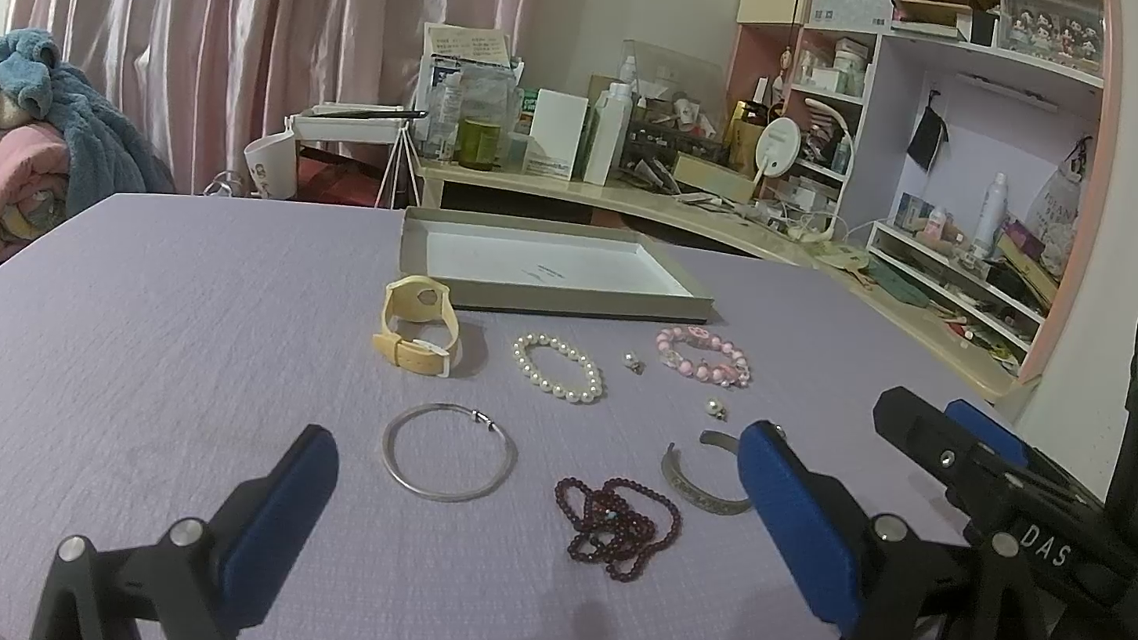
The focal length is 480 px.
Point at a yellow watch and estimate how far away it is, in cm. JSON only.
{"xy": [414, 298], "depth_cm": 34.7}
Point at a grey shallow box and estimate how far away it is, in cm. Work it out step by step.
Location: (501, 263)
Opposite edges: (400, 253), (698, 284)
Apparent span = √((698 − 400)² + (284 − 253)²) = 300 px
Real span ≈ 31.1 cm
Distance = focal length × real span ÷ apparent span = 480 × 31.1 ÷ 300 = 49.8 cm
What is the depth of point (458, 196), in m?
0.949
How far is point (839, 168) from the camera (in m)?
0.987
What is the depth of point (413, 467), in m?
0.233
